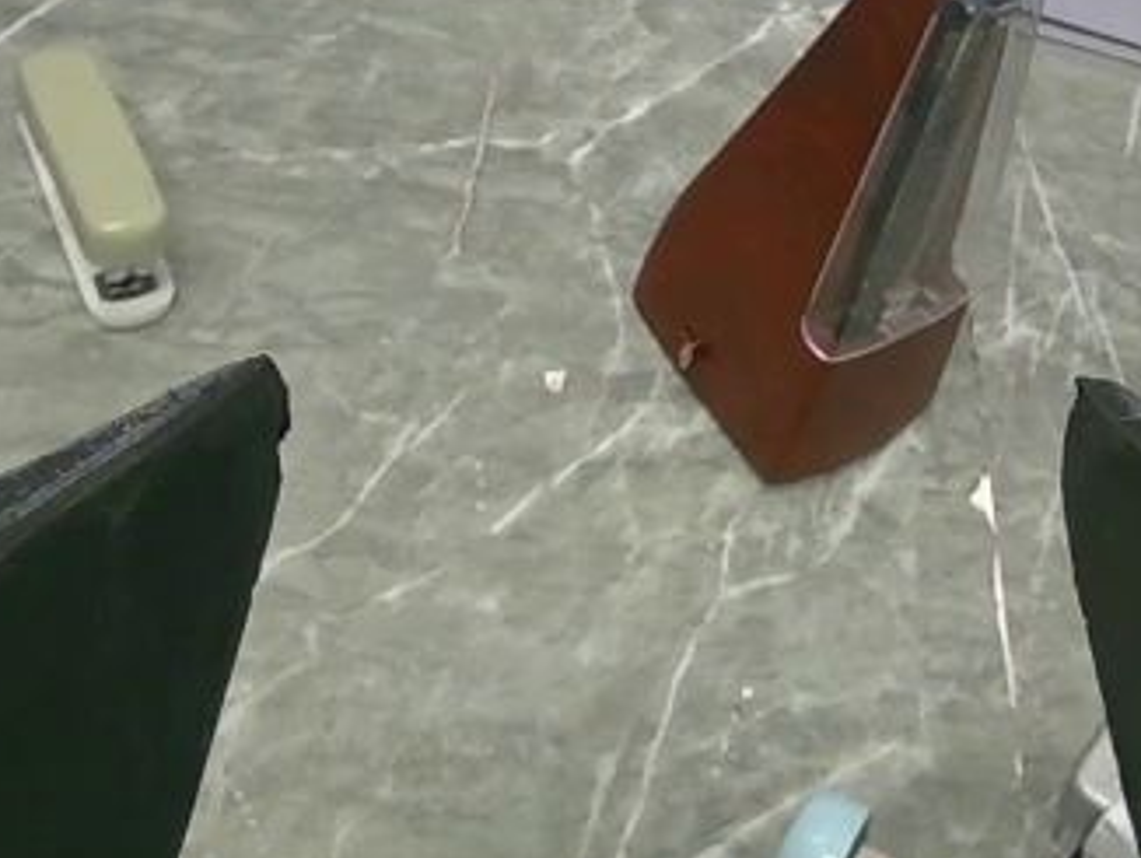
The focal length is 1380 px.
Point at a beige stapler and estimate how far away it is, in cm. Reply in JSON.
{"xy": [92, 176], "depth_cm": 45.7}
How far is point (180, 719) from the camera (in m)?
0.123
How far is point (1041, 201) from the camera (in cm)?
67.1
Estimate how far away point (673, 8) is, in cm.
67.6
